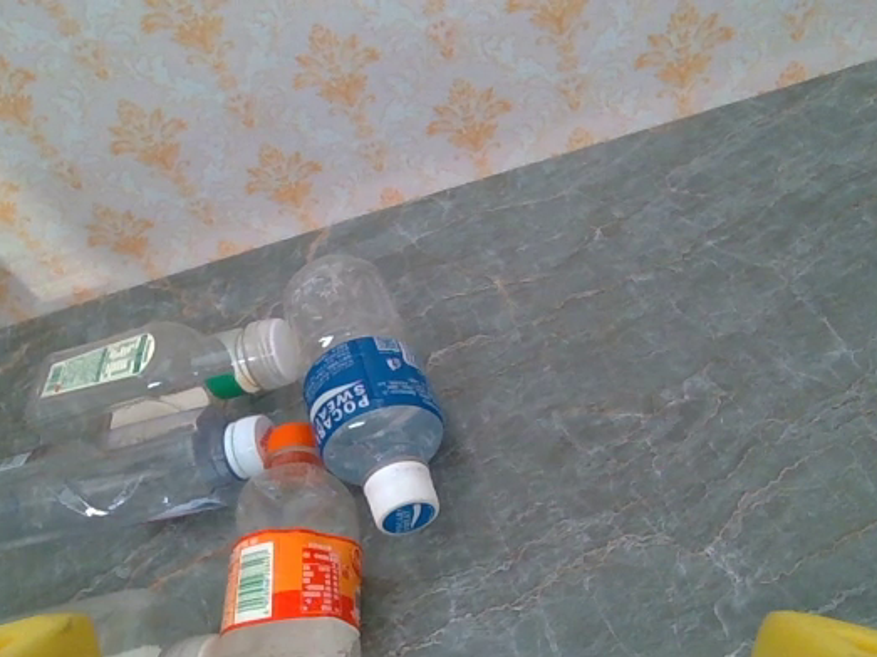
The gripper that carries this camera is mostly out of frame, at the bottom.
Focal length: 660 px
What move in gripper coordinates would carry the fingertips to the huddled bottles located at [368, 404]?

Left 25 millimetres, down 61 millimetres, forward 197 millimetres

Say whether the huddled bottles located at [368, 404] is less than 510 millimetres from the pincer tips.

Yes

